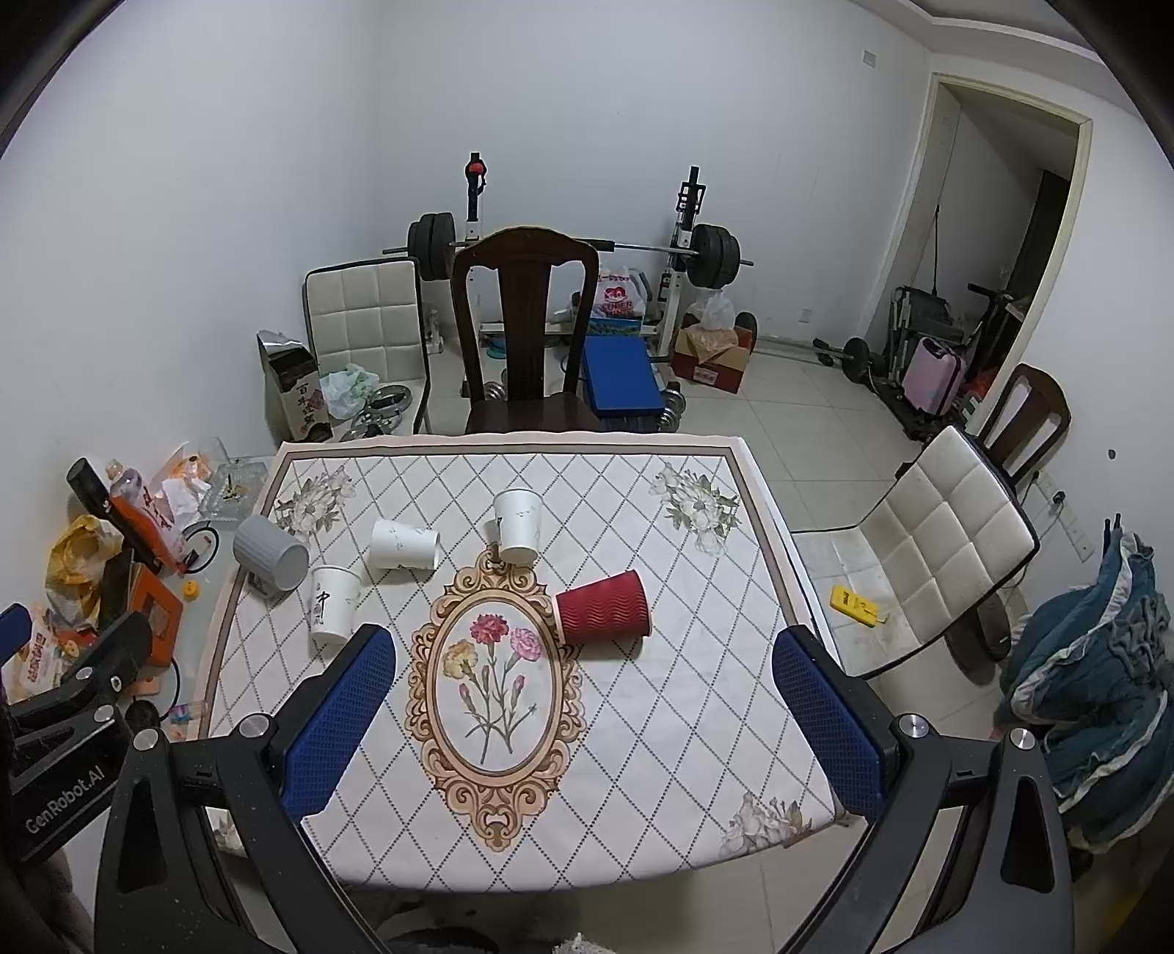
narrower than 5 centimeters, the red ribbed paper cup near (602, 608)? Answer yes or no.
No

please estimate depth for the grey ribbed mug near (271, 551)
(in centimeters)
51.2 centimeters

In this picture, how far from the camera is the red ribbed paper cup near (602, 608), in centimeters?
52.0 centimeters

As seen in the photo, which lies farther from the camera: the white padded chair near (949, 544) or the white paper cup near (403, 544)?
The white padded chair

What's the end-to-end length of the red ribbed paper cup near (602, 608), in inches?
4.1 inches

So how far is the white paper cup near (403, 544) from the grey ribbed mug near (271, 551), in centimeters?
19.9 centimeters

